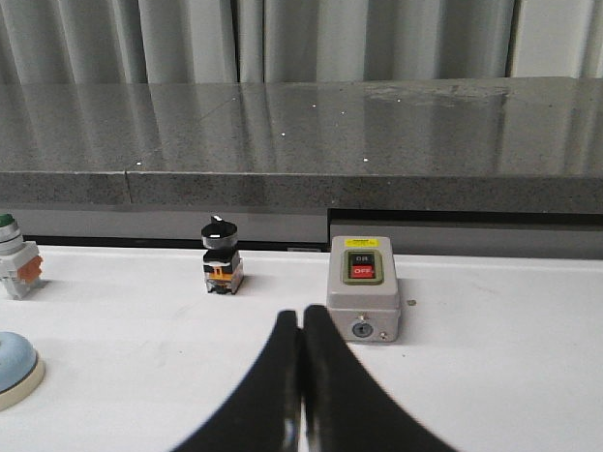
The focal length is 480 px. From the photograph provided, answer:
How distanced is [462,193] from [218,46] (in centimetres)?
74.1

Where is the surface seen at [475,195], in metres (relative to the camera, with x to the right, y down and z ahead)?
(0.175, -0.031, 0.481)

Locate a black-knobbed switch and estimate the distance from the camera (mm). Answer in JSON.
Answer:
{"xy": [221, 256], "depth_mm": 453}

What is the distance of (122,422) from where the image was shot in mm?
335

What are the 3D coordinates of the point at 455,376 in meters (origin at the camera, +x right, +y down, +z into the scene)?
(0.115, 0.112, 0.364)

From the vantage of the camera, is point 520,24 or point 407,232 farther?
point 520,24

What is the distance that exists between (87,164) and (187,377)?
0.307 meters

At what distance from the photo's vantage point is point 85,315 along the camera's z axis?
0.450 meters

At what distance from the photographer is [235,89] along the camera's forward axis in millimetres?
995

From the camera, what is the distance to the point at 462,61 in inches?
40.93

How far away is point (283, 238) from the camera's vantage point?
55.0 centimetres

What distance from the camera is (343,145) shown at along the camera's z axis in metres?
0.596

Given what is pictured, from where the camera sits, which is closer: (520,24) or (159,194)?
(159,194)

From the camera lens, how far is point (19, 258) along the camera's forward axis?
0.459 meters

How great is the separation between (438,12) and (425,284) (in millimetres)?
714

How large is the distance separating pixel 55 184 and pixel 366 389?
543 mm

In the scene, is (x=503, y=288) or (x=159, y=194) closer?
(x=503, y=288)

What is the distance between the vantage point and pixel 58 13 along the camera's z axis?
3.553 ft
